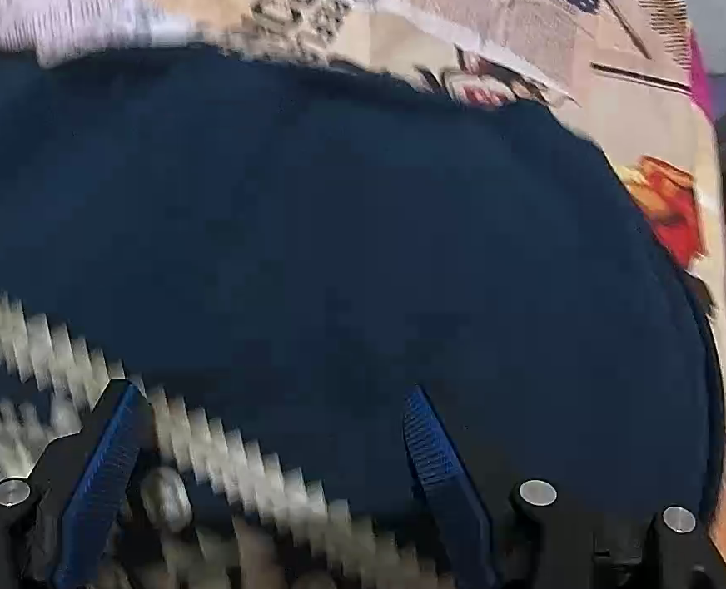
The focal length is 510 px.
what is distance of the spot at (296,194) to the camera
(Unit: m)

Roughly 0.145 metres.

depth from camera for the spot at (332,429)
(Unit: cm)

The spot at (332,429) sits about 12.8 centimetres away.

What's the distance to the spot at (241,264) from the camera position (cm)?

I'd say 13.5 centimetres.

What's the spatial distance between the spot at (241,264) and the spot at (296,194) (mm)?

They're about 27 millimetres apart.

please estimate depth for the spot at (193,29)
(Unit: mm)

291 millimetres.

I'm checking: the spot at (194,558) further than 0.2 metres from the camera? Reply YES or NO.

NO

